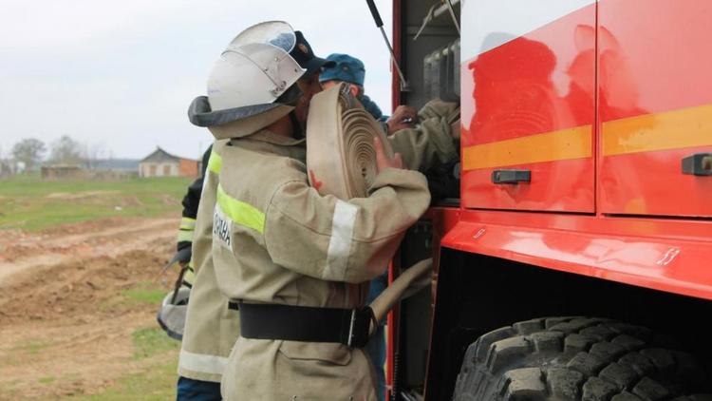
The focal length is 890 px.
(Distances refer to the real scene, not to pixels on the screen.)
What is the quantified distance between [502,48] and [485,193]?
40 centimetres

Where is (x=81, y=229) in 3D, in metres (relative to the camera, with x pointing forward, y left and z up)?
(20.73, 6.38, -0.67)

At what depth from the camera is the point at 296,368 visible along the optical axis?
2.84 metres

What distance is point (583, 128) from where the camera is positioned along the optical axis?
1.97 metres

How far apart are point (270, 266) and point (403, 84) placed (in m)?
1.38

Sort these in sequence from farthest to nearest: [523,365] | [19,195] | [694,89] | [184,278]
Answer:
[19,195] → [184,278] → [523,365] → [694,89]

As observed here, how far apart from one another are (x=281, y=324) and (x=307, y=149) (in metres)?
0.56

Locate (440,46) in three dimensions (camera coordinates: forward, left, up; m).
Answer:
(3.88, -0.37, 0.67)

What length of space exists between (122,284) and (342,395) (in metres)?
10.7

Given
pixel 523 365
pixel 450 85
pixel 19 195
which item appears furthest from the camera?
pixel 19 195

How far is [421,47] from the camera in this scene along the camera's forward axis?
3910 millimetres

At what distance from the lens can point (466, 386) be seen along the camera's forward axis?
2.37 m

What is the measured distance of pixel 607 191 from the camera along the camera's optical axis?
73.7 inches

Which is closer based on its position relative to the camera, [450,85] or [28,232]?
[450,85]

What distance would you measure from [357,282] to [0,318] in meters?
9.03

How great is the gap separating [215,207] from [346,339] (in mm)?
814

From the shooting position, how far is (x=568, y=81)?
6.67 ft

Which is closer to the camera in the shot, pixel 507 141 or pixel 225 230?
pixel 507 141

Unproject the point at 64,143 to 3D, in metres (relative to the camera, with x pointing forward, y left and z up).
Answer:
(60.91, 19.91, 3.85)

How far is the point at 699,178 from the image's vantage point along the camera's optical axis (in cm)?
161

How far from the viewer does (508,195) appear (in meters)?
2.33

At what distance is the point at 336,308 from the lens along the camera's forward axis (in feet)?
9.41

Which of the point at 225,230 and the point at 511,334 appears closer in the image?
the point at 511,334
